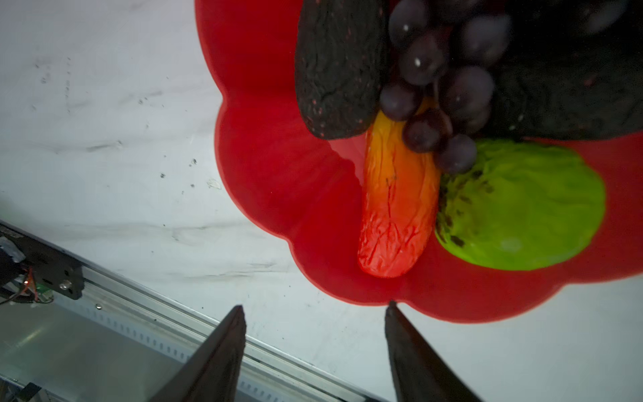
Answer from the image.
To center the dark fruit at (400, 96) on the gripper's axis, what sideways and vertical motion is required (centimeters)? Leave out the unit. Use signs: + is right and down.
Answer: 3.7, -7.9
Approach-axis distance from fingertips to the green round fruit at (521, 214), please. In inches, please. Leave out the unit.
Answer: 0.9
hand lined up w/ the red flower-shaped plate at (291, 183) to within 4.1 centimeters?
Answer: Yes.
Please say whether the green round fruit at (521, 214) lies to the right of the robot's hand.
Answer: Yes.
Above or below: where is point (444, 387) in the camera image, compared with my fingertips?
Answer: Below.
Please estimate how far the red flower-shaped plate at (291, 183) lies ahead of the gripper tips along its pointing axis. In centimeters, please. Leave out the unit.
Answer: 8.1
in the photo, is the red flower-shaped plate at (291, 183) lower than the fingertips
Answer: No.
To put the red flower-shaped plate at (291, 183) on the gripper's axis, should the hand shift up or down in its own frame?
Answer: up
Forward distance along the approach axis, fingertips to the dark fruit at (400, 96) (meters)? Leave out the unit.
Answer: 0.044
